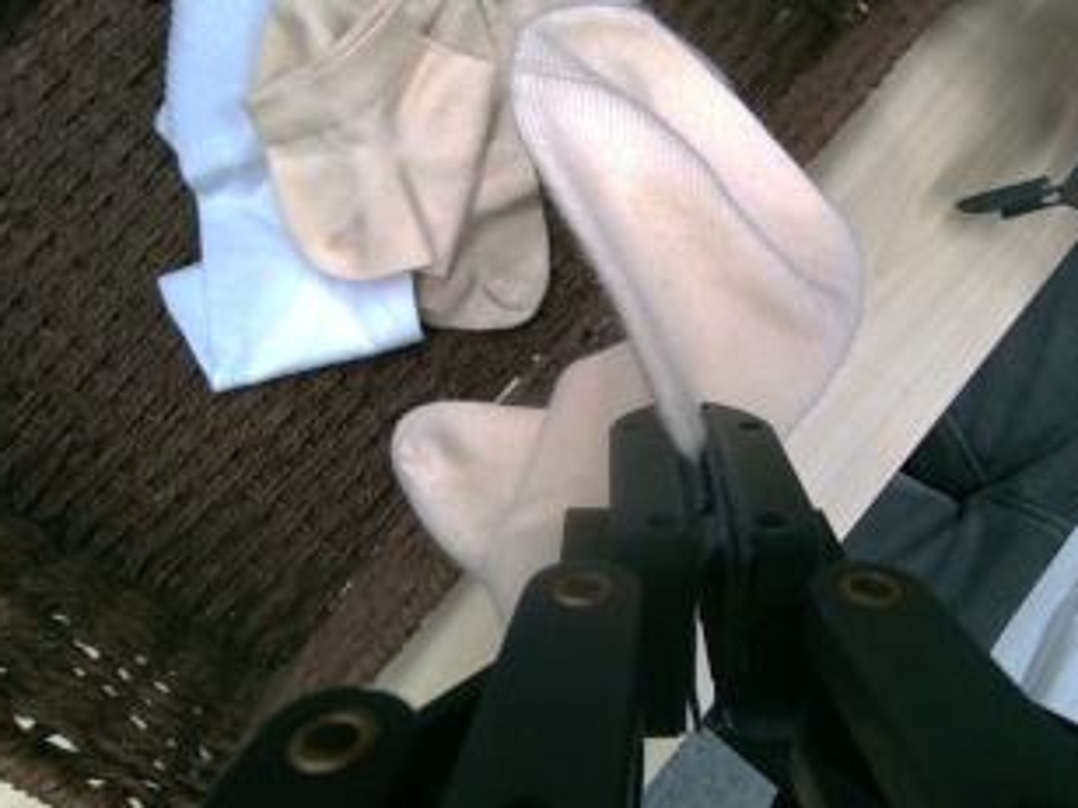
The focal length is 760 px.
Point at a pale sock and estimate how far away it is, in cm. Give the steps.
Location: (274, 323)
Endpoints: (168, 62), (325, 364)
Size in the image = √((325 - 168)² + (364 - 62)²) = 340 px
True size ≈ 11.9 cm
Depth = focal length × true size / size in the image = 760 × 11.9 / 340 = 26.6 cm
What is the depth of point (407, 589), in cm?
21.8
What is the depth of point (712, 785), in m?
1.080
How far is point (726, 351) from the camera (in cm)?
14.4
